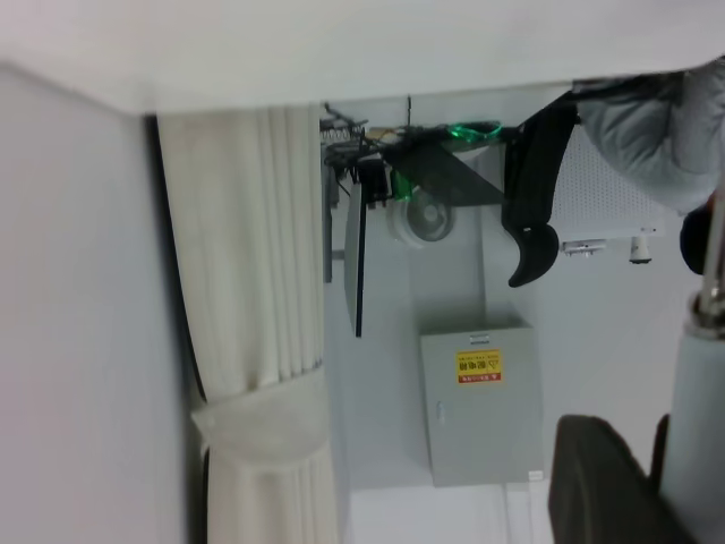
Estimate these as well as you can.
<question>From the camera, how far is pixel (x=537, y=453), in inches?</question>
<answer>Roughly 140.5 in from the viewpoint.</answer>
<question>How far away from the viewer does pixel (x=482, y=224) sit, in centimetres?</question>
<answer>The depth is 346.1 cm.</answer>
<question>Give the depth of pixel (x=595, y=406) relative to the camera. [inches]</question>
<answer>138.2 in from the camera.</answer>
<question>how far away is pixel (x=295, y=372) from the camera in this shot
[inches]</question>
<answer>Roughly 33.6 in.</answer>
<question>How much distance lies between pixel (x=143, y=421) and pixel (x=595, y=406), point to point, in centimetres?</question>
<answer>approx 318.2 cm</answer>
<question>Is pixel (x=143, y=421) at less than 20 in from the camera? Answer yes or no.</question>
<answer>no</answer>
